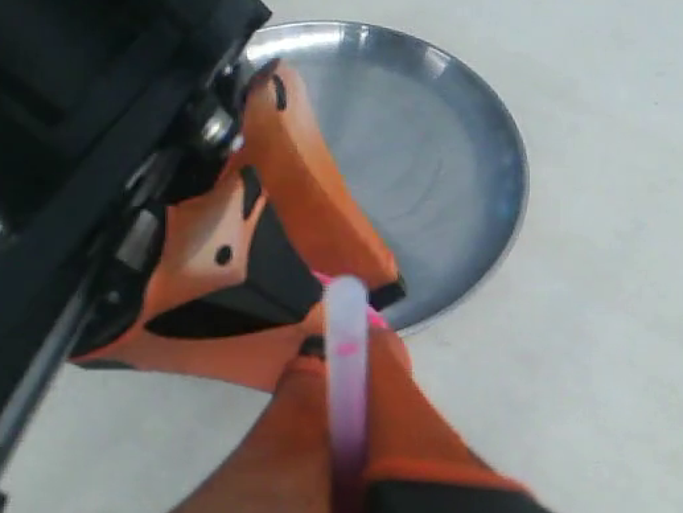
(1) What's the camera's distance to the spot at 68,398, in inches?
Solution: 13.9 inches
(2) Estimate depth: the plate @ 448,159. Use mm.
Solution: 437 millimeters
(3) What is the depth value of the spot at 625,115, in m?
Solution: 0.470 meters
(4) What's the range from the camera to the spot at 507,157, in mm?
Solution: 425 millimeters
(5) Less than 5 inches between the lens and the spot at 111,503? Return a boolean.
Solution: false
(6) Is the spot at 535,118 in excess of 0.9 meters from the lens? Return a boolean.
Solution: false
